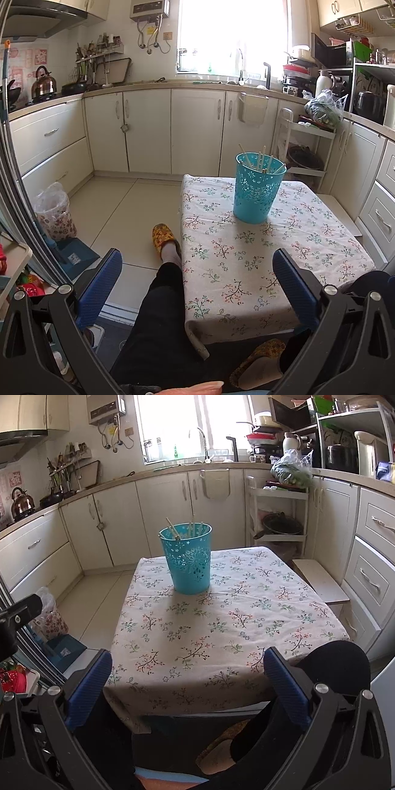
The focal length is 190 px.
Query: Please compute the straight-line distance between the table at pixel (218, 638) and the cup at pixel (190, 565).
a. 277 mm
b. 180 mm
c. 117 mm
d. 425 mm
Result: b
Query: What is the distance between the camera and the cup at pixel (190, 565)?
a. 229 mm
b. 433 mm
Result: b
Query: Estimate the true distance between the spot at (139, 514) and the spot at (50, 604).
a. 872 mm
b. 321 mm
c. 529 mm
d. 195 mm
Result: a
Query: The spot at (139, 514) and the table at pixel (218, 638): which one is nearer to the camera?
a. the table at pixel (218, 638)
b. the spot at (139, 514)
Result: a
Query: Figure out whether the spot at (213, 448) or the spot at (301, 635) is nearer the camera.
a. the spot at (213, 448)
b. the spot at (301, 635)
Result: b
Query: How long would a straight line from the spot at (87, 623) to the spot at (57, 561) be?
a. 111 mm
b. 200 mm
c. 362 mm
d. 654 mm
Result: d
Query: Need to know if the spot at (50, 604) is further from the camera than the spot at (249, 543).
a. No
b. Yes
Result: a
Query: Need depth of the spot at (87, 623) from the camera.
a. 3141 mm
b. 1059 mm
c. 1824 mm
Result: b
